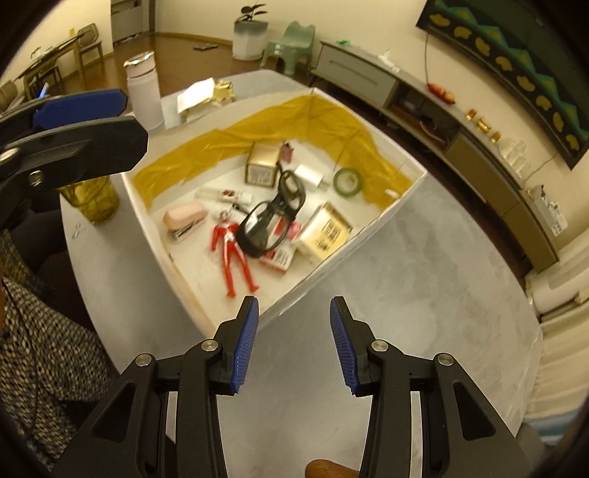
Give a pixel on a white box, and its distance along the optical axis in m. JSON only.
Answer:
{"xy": [397, 204], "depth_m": 0.210}

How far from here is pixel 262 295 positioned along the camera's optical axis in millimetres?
260

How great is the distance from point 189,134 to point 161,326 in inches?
9.11

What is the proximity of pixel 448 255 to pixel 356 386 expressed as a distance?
39.9cm

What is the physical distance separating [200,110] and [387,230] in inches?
16.19

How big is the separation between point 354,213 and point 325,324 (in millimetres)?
178

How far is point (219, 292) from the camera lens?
252 millimetres

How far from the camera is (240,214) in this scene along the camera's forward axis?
308mm

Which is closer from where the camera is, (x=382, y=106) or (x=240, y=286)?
(x=240, y=286)

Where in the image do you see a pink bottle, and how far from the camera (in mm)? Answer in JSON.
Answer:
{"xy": [145, 91], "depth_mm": 288}

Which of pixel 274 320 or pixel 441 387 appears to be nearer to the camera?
pixel 441 387

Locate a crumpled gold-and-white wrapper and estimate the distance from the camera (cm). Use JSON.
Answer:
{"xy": [206, 94], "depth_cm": 35.1}

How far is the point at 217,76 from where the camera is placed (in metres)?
1.44

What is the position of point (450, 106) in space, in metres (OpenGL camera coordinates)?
(1.033, 0.891, -1.002)

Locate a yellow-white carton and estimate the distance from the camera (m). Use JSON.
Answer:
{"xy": [326, 229], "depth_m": 0.279}

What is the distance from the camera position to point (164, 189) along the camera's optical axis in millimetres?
271

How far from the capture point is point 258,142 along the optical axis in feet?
1.09

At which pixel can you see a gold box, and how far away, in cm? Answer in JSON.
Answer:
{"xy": [262, 166], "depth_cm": 29.9}

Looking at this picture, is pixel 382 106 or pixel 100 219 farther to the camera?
pixel 382 106

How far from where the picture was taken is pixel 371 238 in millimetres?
331

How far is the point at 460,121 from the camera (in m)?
0.91

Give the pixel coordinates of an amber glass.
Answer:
[94, 199]

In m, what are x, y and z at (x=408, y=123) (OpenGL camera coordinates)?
(0.771, 0.791, -1.202)
